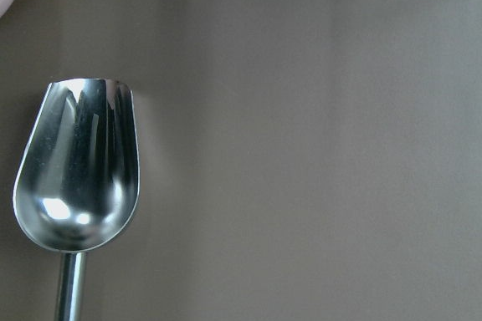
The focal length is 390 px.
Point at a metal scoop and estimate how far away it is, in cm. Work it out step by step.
Pixel: (79, 176)
Endpoints: (13, 206), (113, 238)
Apparent size = √((113 - 13)² + (238 - 206)²) = 105 px
Real size ≈ 7.9 cm
Distance = focal length × real size / apparent size = 390 × 7.9 / 105 = 29.3 cm
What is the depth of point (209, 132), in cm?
34.6
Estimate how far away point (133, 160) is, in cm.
32.3
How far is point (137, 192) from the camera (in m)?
0.31
